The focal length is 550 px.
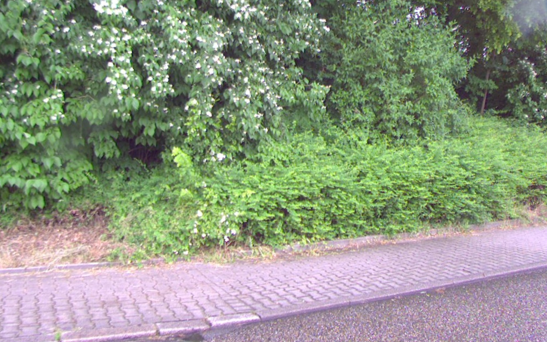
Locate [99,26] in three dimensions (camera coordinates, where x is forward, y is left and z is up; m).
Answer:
(6.40, 2.09, 1.66)

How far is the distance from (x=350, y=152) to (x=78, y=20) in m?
4.41

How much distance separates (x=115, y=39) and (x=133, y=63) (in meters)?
0.65

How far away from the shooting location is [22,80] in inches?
244

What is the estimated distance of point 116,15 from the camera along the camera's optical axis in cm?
546

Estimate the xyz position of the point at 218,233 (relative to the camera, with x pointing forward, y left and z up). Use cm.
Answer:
(653, 67, -72)

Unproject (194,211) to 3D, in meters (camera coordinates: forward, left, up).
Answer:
(6.86, 1.00, -0.48)

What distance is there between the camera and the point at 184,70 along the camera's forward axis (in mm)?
6994

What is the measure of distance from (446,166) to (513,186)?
197cm

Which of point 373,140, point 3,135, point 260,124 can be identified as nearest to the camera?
point 3,135

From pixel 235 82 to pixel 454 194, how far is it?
13.2ft

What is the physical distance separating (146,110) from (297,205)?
231 cm

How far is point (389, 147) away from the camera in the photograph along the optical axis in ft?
30.0

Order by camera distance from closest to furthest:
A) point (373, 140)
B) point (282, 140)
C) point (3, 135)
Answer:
1. point (3, 135)
2. point (282, 140)
3. point (373, 140)

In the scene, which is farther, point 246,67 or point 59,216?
point 246,67

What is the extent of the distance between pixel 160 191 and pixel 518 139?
23.8 feet

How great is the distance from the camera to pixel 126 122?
716 cm

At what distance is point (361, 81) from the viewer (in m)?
9.68

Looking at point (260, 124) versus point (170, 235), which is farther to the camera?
point (260, 124)

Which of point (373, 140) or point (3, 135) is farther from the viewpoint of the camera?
point (373, 140)

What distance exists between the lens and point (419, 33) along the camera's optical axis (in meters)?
9.60

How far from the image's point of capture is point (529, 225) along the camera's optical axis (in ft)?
31.8

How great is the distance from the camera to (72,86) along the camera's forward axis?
6.63 meters
